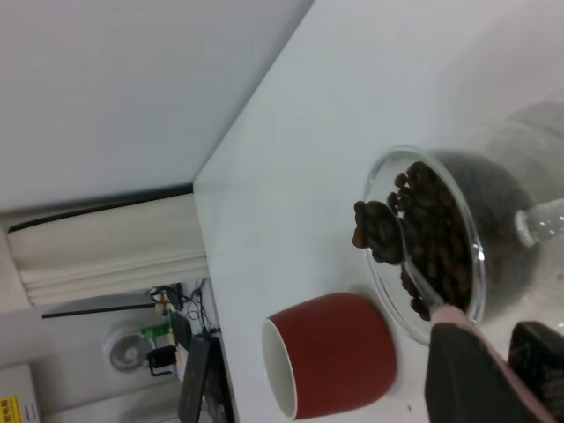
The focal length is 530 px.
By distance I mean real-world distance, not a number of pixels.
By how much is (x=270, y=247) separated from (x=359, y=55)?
32.6 cm

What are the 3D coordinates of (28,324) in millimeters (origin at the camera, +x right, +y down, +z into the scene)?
(-1363, 595, 2967)

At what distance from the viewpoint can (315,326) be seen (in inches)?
15.97

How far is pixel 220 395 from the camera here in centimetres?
151.1

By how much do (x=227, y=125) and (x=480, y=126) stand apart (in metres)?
0.49

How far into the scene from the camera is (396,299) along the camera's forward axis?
0.877 feet

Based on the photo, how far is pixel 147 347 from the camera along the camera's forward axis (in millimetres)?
2695

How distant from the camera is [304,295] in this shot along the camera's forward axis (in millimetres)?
594

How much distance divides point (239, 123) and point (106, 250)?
0.44 m

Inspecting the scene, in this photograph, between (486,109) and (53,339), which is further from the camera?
(53,339)

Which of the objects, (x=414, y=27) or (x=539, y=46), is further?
(x=414, y=27)

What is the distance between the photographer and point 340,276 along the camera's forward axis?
49.7 cm

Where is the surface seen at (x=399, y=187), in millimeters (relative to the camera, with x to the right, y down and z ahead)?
(60, -14, 263)

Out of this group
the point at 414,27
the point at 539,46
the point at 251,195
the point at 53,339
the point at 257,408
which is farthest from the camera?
the point at 53,339

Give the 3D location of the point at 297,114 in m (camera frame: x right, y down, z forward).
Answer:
(0.020, -0.100, 0.522)

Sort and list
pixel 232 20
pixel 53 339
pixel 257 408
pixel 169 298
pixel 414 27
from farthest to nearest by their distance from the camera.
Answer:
1. pixel 53 339
2. pixel 169 298
3. pixel 257 408
4. pixel 232 20
5. pixel 414 27

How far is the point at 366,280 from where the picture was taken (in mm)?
452

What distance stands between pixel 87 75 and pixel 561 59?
0.43m

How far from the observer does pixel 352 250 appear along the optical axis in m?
0.46

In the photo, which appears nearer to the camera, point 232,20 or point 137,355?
point 232,20

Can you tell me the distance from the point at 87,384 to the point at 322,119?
2994 mm

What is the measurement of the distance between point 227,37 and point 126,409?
9.830ft

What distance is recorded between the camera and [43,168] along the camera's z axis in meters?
0.80
